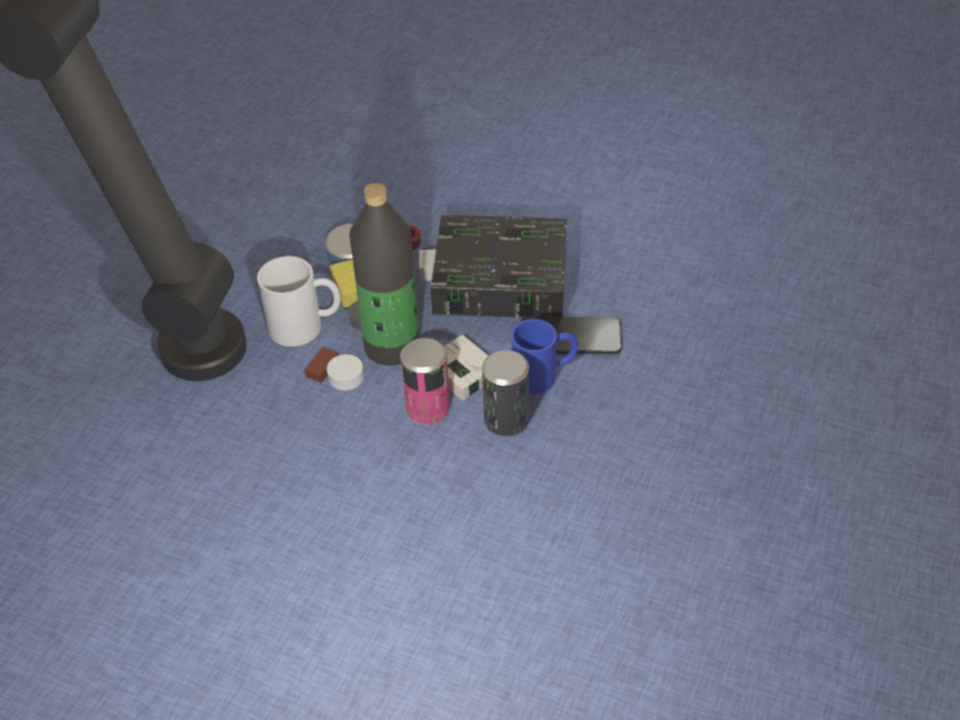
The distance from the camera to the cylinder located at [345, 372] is 1.96 metres.
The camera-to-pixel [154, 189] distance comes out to 1.78 metres.
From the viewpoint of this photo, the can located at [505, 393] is 1.82 metres away.
